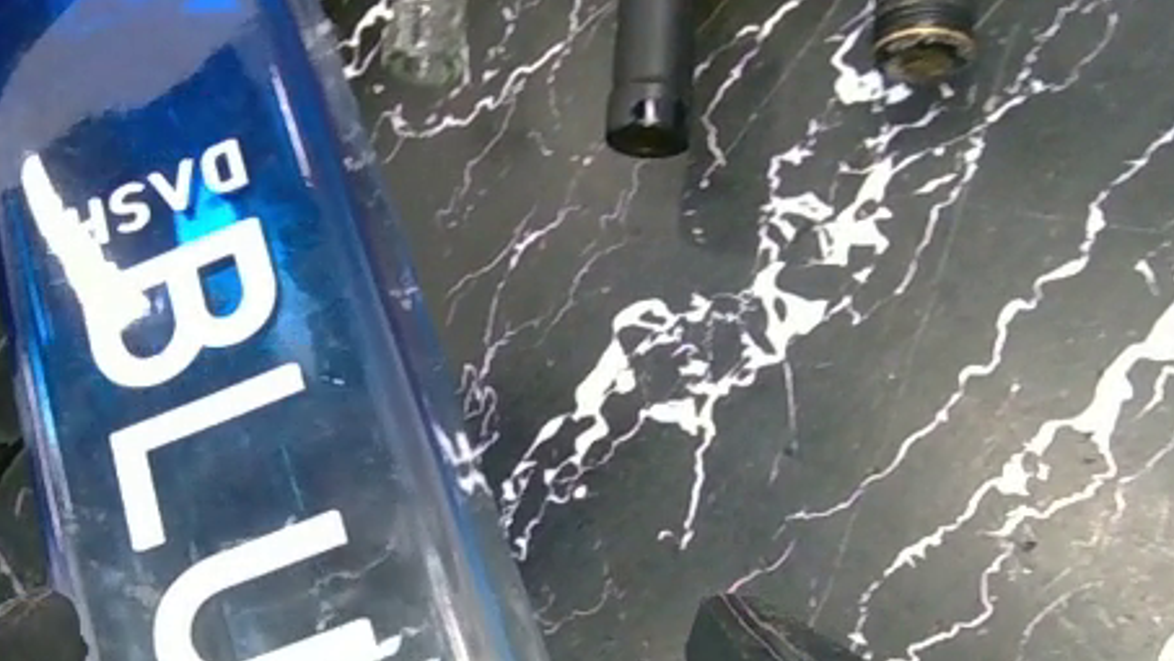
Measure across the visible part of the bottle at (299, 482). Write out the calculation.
Actual span ≈ 6.1 cm
Opposite edges: (51, 538), (468, 444)
Apparent span = √((468 − 51)² + (538 − 444)²) = 427 px
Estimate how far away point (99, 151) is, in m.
0.178
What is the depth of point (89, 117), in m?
0.181
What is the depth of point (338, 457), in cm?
15.1
